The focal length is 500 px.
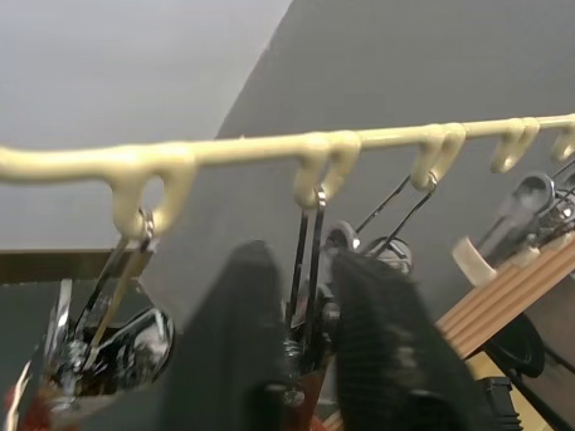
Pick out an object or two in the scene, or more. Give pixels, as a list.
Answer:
- clip (303,272)

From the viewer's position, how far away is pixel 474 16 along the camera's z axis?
2.464ft

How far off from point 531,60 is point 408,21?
205 mm

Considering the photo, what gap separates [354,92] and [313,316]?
836 mm

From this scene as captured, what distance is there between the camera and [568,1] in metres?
0.664

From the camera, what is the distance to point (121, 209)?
9.8cm

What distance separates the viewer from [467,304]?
55.3cm

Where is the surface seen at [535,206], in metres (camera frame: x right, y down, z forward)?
(0.090, -0.003, 0.183)

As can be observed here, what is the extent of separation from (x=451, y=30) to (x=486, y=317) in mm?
459

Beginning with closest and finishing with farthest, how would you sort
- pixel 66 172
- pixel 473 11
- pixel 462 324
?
pixel 66 172 → pixel 462 324 → pixel 473 11

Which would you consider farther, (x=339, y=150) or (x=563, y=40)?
(x=563, y=40)

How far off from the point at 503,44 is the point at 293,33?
378mm

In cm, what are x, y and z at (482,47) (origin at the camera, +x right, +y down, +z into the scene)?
(28.7, -24.8, 75.0)

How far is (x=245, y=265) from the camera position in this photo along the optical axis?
0.303ft

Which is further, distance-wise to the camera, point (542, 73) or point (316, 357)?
point (542, 73)

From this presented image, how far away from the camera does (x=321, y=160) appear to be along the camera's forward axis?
11.4 centimetres

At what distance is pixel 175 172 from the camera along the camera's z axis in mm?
98

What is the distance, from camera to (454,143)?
159 millimetres
